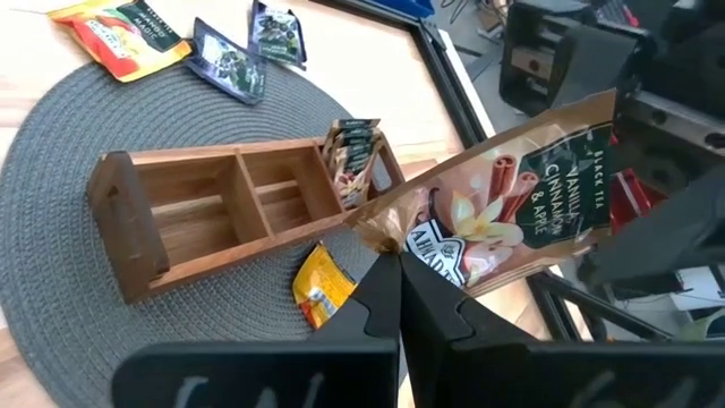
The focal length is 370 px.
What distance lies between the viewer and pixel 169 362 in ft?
0.111

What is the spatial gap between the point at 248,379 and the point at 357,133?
313mm

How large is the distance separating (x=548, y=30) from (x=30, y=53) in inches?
12.23

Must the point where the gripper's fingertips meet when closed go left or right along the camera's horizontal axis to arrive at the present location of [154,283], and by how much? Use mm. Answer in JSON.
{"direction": "left", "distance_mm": 125}

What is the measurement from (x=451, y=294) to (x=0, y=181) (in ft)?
0.845

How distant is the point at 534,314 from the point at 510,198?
583 mm

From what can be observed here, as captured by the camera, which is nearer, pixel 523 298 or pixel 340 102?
pixel 340 102

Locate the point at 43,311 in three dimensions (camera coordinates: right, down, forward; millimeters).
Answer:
(-173, 56, 196)

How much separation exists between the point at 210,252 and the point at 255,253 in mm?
44

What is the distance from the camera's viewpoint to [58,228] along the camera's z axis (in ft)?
0.699

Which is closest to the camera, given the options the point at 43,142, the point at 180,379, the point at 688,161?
the point at 180,379

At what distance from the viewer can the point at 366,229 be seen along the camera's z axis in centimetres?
10.5

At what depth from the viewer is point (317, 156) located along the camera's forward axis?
32.0cm

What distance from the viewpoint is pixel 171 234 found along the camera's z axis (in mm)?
249

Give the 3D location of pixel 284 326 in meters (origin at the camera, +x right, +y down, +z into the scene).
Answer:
(-0.064, 0.095, 0.291)

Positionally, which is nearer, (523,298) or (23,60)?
(23,60)

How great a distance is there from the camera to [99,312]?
212 millimetres

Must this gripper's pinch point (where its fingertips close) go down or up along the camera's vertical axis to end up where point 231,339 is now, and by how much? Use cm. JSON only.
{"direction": "down", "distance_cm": 7.4}

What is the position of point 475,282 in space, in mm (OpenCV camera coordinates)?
(36, 25, 120)

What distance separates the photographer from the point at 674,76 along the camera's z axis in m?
0.139

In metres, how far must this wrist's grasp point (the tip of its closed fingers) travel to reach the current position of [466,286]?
0.025

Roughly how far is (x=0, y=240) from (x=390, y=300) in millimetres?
234

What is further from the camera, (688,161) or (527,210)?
(688,161)

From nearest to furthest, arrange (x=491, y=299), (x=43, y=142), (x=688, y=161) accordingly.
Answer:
(x=688, y=161) → (x=43, y=142) → (x=491, y=299)

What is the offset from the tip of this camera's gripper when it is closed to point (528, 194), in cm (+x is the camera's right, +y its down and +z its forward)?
(4.0, -2.3, 0.3)

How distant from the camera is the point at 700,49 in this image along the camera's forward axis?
0.134 meters

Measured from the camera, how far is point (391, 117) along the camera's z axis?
1.714 feet
